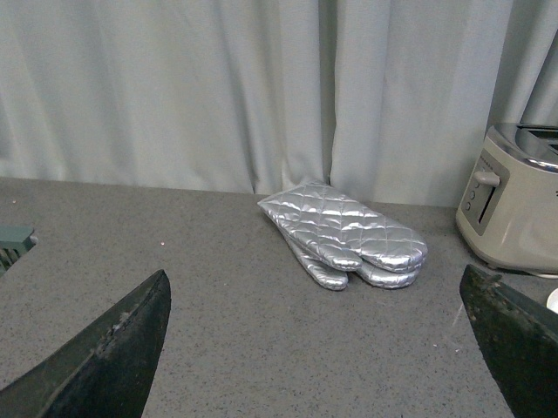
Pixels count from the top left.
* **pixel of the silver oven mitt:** (344, 236)
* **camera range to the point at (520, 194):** 18.2 in.
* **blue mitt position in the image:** Not in frame.
